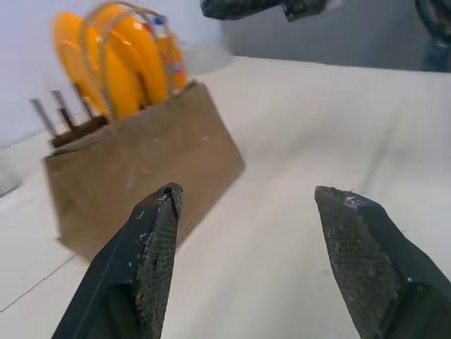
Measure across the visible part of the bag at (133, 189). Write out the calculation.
Real span ≈ 20.7 cm
Opposite edges: (59, 226), (232, 141)
Span in pixels = √((232 - 59)² + (226 - 141)²) = 193 px
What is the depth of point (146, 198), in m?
0.09
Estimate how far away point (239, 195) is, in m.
0.32
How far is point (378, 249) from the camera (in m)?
0.06
